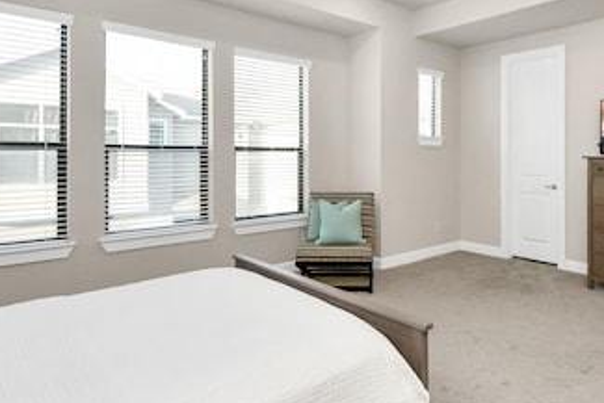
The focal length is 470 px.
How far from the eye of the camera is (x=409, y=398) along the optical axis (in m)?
1.68

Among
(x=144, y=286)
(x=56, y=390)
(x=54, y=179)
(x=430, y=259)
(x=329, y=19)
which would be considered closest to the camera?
(x=56, y=390)

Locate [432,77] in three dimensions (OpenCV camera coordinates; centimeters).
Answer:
(159, -151, 535)

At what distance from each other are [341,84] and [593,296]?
3221 mm

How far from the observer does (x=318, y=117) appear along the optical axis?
4934mm

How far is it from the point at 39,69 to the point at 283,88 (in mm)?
1977

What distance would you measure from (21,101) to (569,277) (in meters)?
4.79

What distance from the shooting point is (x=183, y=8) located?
4.05 metres

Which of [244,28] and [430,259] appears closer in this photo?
[244,28]

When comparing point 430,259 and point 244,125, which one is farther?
point 430,259

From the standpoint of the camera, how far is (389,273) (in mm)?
4852

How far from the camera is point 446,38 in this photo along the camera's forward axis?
5.00 m

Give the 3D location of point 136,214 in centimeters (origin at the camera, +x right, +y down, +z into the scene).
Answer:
(-125, 7, 408)

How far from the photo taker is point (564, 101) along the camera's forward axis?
4.41 meters

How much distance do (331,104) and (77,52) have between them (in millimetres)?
2341

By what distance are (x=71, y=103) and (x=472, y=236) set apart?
14.2 ft

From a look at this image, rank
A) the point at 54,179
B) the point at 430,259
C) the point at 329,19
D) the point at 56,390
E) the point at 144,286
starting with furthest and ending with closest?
the point at 430,259, the point at 329,19, the point at 54,179, the point at 144,286, the point at 56,390

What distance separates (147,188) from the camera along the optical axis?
4.11 metres

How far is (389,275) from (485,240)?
4.83 ft

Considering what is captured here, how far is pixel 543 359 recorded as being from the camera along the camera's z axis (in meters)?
2.74

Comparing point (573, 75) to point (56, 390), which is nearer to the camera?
point (56, 390)

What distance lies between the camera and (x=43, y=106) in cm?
363

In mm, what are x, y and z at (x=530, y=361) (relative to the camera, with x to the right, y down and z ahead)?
(1386, 952, 2729)
